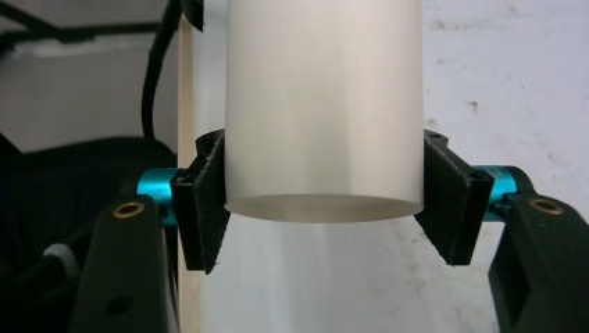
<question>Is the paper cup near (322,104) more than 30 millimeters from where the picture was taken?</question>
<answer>Yes.</answer>
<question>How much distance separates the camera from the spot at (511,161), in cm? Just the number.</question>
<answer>25.0</answer>
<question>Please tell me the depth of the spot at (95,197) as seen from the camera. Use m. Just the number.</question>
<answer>0.373</answer>
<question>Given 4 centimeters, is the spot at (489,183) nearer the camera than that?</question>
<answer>No.</answer>
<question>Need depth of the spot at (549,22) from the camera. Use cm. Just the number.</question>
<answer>34.7</answer>
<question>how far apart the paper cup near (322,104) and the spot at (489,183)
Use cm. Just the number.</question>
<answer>4.4</answer>
